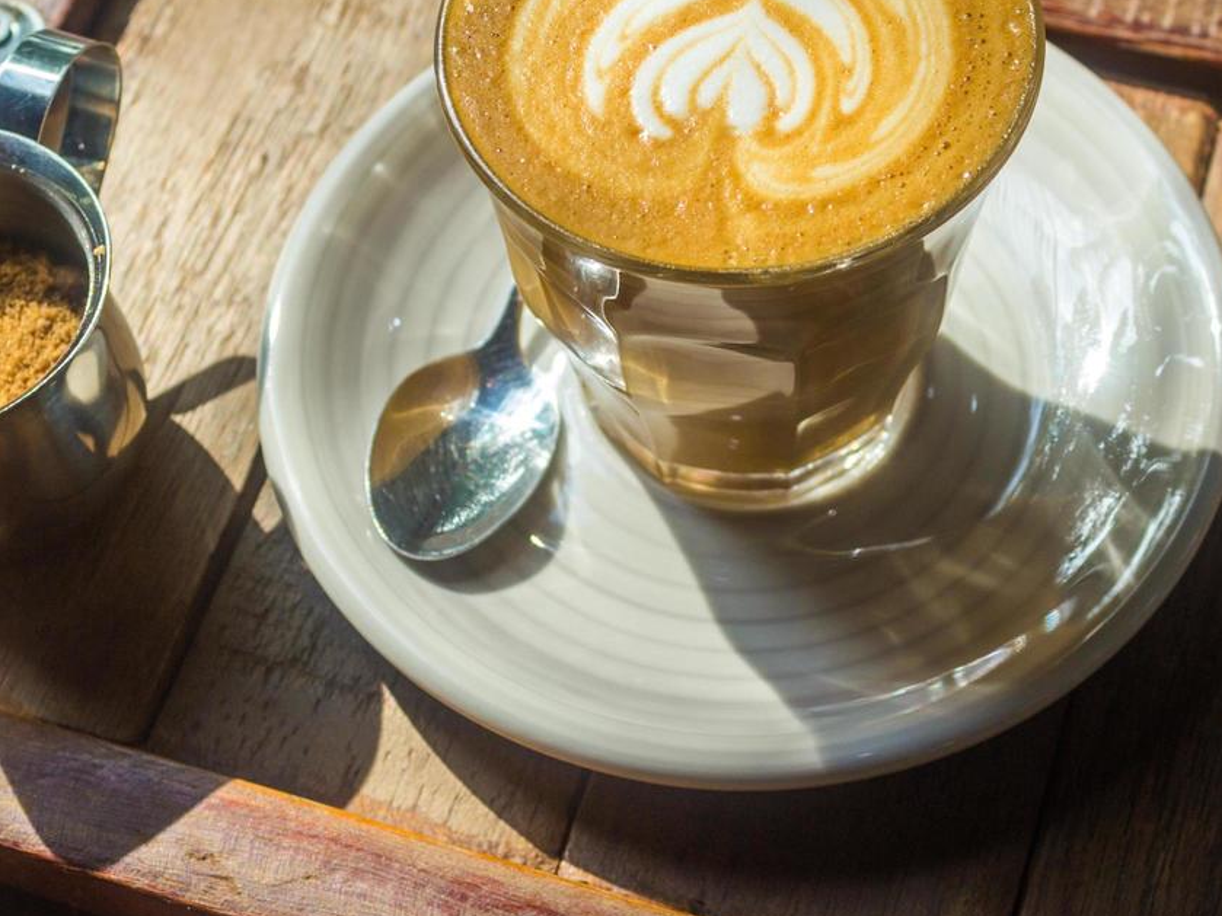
distance from camera to the white ceramic saucer? Use centimetres. Tell me briefly.
Answer: The white ceramic saucer sits about 40.8 cm away.
Is the glass cup of coffee in excess of 20 cm from the lens? True or false?
Answer: true
Is the clear glass tumbler more distant from the camera than 20 cm? True or false?
Answer: true
Camera distance of the metal spoon? Use centimetres. Tell me briefly.
Answer: Approximately 42.4 cm.
What's the straight distance from the glass cup of coffee located at (739, 130) over to the metal spoon located at (460, 447)? Use centimetres. Tell me briefly.
Answer: They're about 7.6 cm apart.
Give me the depth of pixel (823, 149). Use centimetres. Tell me briefly.
Answer: That's 37.5 cm.
